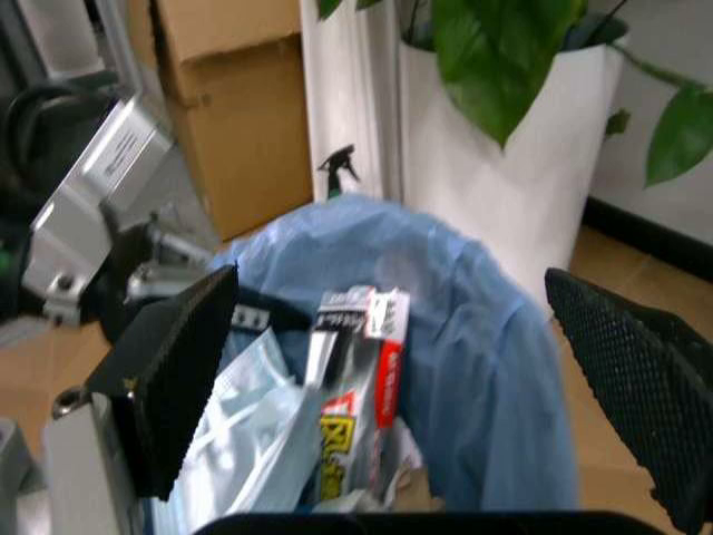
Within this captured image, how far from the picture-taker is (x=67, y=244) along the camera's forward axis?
0.230 meters

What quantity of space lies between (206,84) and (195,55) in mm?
83

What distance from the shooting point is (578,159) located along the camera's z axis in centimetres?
59.0

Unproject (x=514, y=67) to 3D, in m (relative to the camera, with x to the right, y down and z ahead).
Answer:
(0.192, -0.179, 0.425)

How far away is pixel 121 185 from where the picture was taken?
25.2 centimetres

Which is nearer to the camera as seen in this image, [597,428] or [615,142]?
[597,428]

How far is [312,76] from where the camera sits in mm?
873

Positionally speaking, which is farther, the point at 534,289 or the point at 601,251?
the point at 601,251

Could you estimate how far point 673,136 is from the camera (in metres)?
0.397

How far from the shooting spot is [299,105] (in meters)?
1.081

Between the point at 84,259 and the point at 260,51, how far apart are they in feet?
2.826

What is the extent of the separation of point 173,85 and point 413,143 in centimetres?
68.5

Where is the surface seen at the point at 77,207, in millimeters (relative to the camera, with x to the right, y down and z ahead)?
(-181, -30, 234)

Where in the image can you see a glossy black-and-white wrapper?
(354,378)

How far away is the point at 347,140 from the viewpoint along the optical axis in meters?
0.961

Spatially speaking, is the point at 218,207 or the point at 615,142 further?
the point at 218,207

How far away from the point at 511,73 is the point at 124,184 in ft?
1.370

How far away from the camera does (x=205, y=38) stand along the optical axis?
0.863m
